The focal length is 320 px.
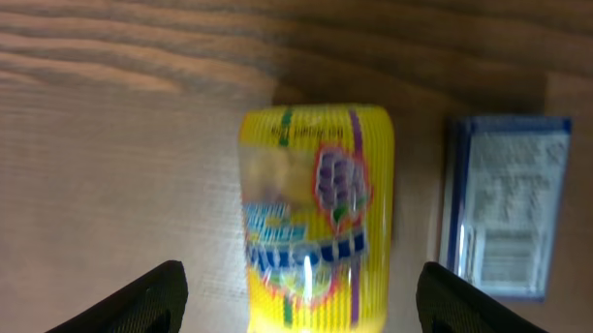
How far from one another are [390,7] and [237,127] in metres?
0.086

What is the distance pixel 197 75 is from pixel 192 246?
0.089m

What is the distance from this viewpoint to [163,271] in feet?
0.273

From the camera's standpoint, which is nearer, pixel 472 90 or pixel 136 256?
pixel 472 90

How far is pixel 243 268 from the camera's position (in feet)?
0.553

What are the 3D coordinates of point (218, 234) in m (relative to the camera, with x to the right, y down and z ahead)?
(-0.041, 0.036, 0.166)

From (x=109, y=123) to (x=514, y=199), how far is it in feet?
0.616

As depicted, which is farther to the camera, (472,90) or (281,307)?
(472,90)

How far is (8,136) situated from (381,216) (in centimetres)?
19.8

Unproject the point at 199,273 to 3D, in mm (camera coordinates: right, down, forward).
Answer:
(-54, 59, 173)

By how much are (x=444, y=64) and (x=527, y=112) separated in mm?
42

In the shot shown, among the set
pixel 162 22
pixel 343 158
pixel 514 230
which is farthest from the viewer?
pixel 162 22

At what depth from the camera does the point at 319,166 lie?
96 mm

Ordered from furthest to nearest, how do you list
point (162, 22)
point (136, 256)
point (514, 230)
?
point (136, 256) → point (162, 22) → point (514, 230)

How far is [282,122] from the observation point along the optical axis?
0.099 metres

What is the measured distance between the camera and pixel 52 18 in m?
0.152

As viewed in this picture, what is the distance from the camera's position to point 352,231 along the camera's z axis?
99mm

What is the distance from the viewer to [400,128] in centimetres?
14.2

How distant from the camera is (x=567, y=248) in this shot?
145 mm

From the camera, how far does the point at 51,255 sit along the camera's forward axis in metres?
0.183

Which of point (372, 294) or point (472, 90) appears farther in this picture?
point (472, 90)

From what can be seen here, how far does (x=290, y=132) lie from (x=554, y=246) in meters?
0.141

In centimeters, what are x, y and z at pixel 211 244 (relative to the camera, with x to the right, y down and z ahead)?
(-4.5, 4.2, 16.8)
